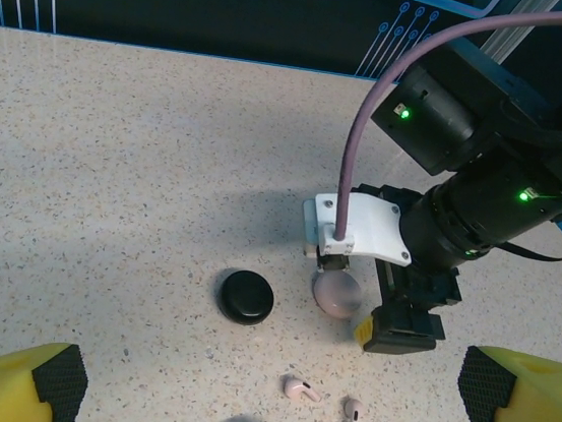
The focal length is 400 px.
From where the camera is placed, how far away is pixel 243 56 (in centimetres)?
63.8

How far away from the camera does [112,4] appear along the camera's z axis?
0.502 m

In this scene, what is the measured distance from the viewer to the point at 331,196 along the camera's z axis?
0.303 metres

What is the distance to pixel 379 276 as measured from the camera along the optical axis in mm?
311

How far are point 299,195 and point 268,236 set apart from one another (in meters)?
0.080

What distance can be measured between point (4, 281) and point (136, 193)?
0.136m

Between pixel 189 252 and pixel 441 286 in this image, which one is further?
pixel 189 252

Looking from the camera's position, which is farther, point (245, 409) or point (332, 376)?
point (332, 376)

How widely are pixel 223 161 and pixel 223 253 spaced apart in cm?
12.6

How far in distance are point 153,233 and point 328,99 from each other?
1.290 feet

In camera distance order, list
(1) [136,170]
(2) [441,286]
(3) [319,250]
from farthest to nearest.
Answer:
(1) [136,170], (2) [441,286], (3) [319,250]

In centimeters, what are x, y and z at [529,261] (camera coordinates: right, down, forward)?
(36.1, 7.4, 58.1)

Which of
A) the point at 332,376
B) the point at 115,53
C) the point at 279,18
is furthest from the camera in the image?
the point at 279,18

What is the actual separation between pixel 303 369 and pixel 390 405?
87 millimetres

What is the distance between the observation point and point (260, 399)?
30.8 centimetres

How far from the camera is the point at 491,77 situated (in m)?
0.228

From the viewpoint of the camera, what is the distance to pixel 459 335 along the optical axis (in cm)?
43.7

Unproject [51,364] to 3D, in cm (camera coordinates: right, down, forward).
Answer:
(-4.7, 3.1, 7.8)

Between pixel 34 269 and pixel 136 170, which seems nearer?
pixel 34 269

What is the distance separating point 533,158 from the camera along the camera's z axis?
0.768 feet

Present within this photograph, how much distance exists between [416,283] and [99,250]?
0.259m

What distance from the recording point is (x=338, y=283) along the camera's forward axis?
1.277 feet

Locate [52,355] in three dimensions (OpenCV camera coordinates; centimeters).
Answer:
(-4.8, 3.0, 7.9)
